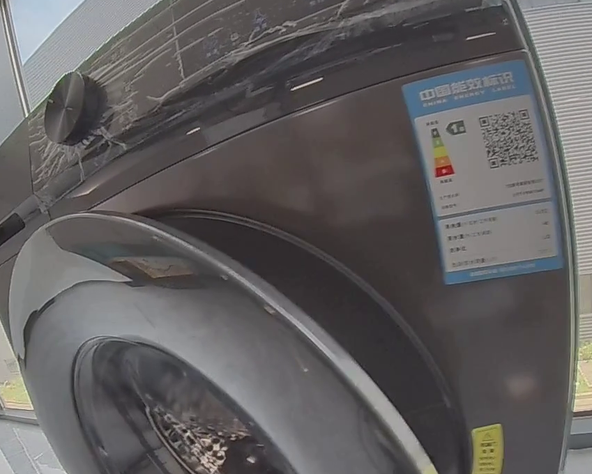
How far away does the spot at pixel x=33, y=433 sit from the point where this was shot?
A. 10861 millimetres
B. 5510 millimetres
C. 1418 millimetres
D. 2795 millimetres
C.
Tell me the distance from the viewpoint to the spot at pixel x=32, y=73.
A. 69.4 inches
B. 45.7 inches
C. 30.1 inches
B.
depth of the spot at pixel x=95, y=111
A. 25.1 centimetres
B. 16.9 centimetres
A.
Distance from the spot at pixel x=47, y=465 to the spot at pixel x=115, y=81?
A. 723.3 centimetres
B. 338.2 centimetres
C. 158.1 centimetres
C.
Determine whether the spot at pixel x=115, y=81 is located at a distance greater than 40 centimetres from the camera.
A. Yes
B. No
B.
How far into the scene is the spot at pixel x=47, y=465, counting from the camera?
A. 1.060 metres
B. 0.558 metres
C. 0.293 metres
A.
